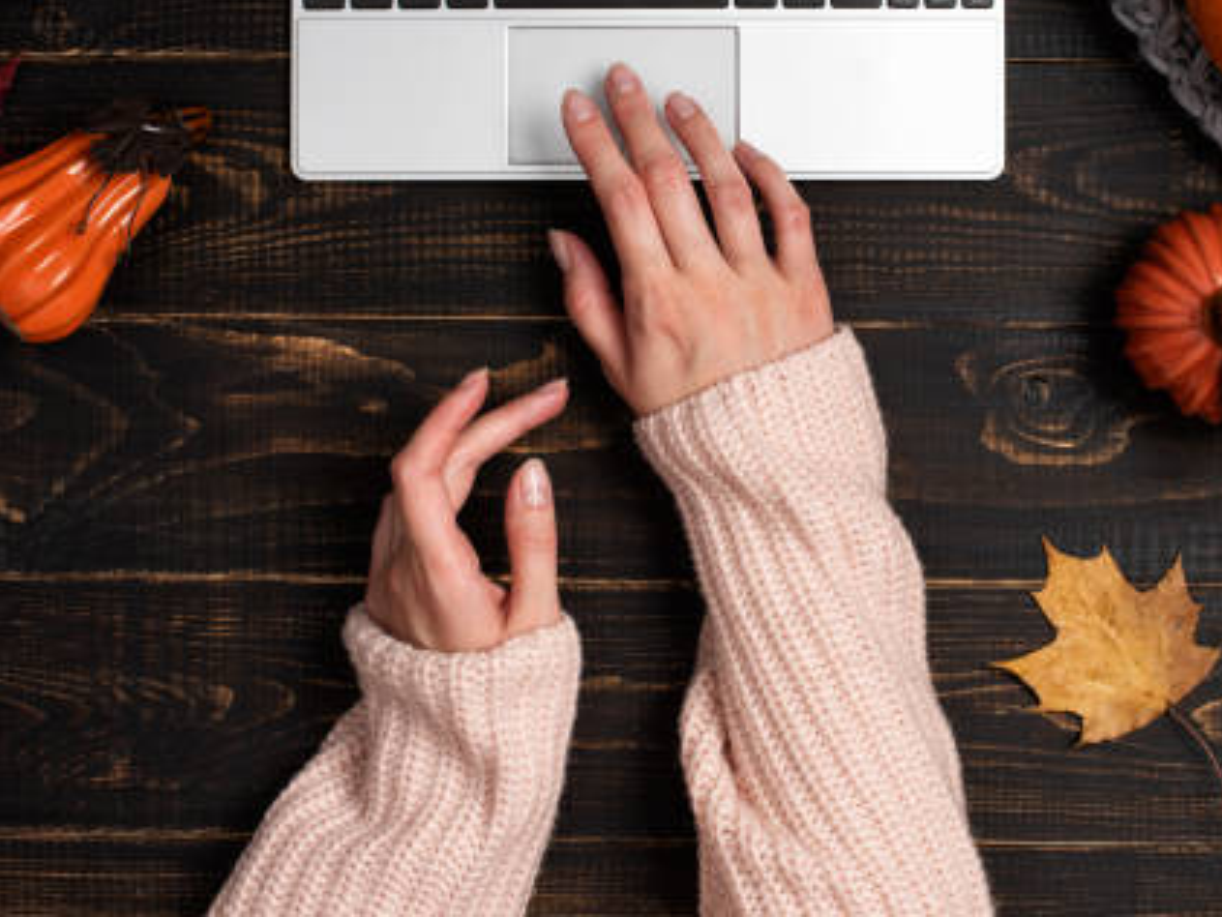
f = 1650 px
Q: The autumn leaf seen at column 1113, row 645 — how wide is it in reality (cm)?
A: 8.4 centimeters.
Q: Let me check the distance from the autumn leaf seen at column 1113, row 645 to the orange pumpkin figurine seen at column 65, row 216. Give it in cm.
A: 45.9 centimeters.
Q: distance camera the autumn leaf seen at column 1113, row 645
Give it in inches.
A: 27.1 inches.
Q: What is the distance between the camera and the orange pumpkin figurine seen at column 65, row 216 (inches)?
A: 25.8 inches.
